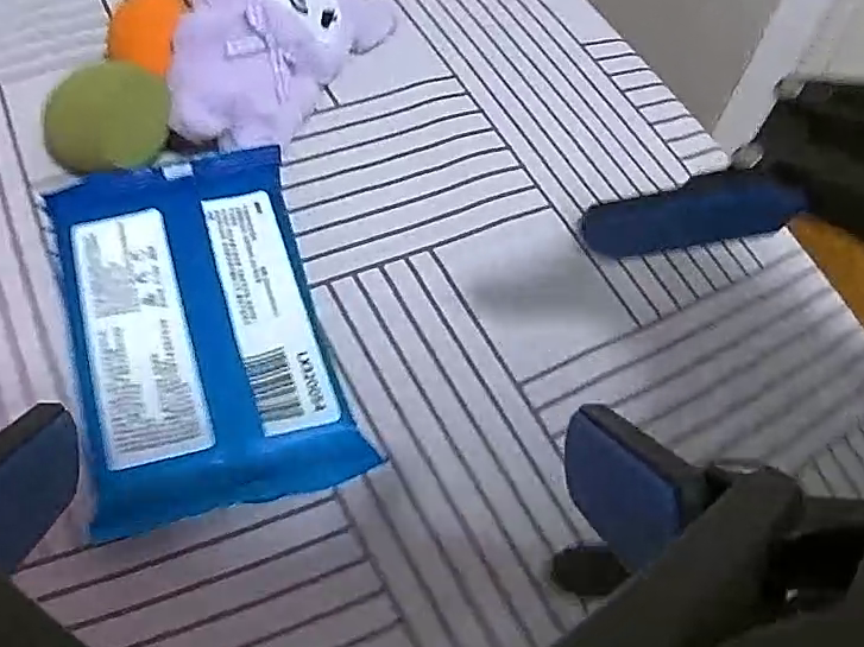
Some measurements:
<question>Would the green ball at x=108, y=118 get closer to the centre if the camera's view shifted right?</question>
<answer>No.</answer>
<question>If the green ball were knocked straight sideways toward the farther of the photo's left and right edges, which edge would it head for, left or right?</question>
<answer>Right.</answer>
